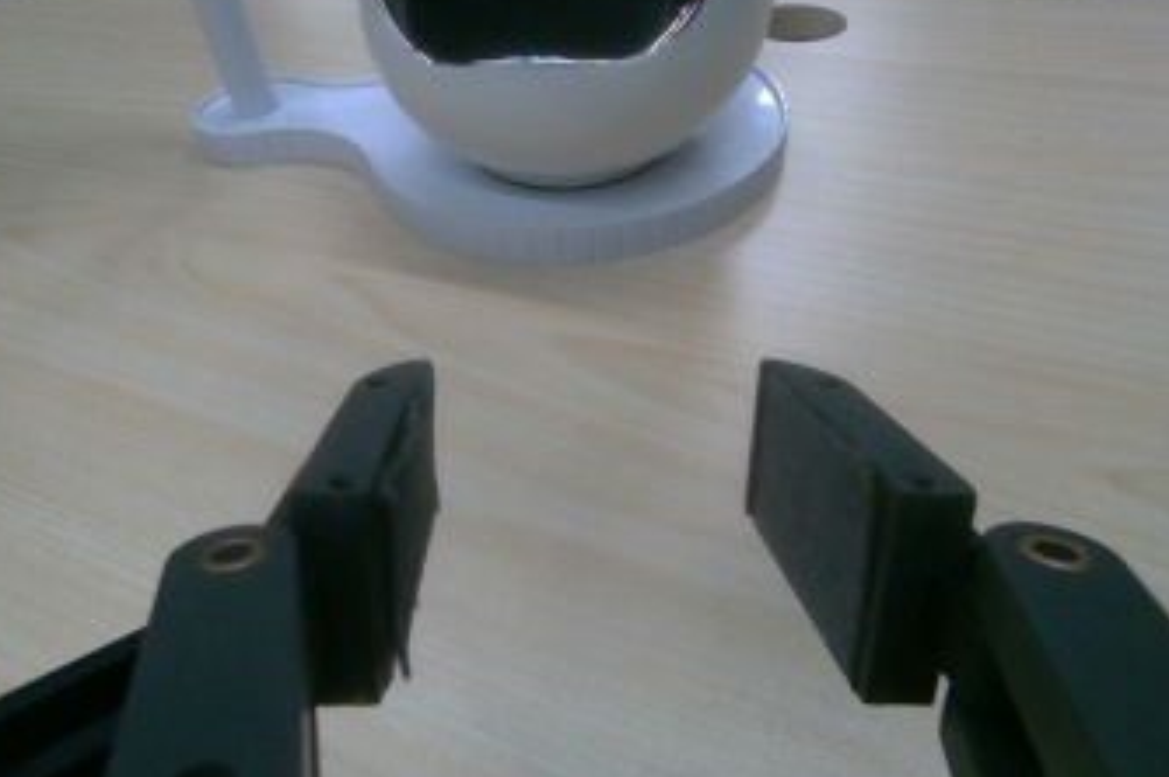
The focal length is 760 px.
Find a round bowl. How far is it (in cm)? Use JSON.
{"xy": [558, 64], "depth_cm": 21.0}
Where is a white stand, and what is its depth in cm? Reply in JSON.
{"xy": [274, 120], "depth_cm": 33.0}
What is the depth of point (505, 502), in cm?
19.2
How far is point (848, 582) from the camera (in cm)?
7.7
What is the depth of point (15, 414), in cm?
23.8
